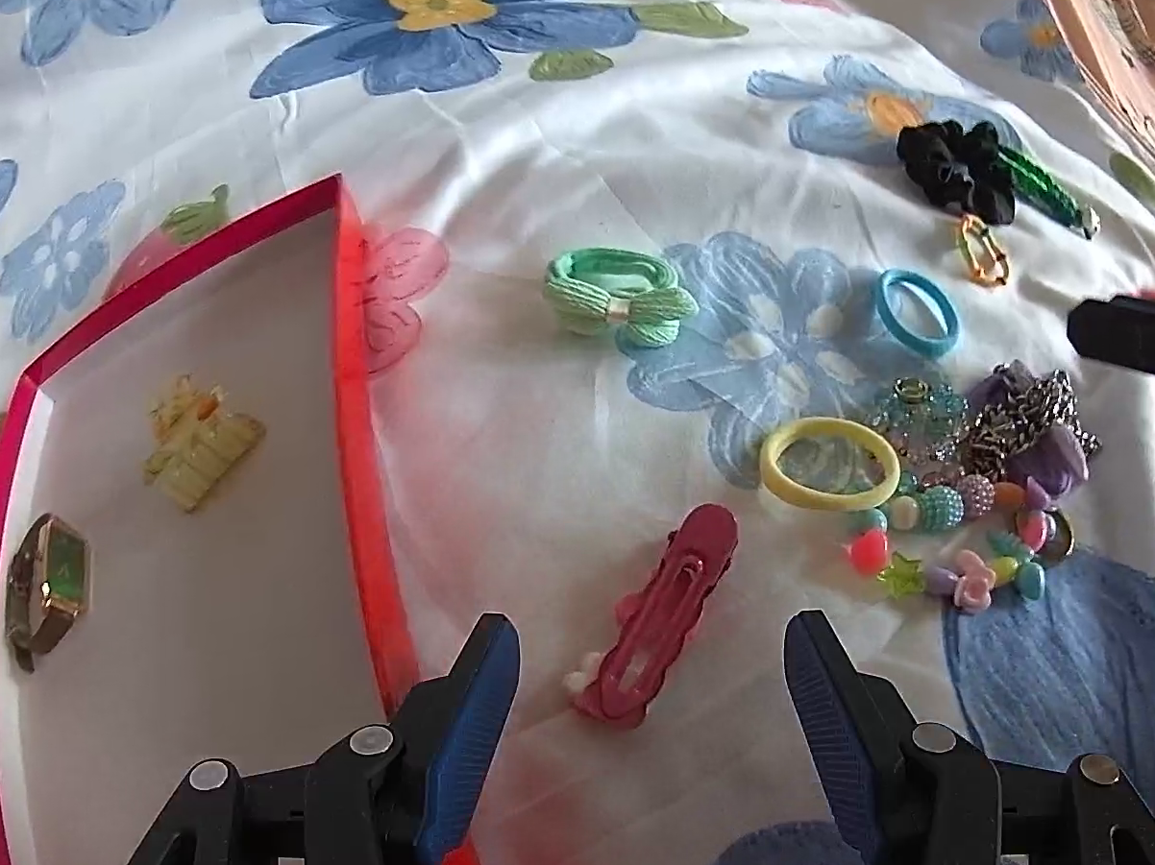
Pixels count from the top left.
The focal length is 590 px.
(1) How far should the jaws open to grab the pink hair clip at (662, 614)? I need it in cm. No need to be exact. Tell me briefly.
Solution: Edge to edge, the pink hair clip at (662, 614) spans 2 cm.
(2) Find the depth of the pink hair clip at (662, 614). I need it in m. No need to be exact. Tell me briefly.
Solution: The distance from the camera to the pink hair clip at (662, 614) is 0.14 m.
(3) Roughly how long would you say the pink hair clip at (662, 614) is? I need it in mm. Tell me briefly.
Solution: The longest visible dimension of the pink hair clip at (662, 614) is 60 mm.
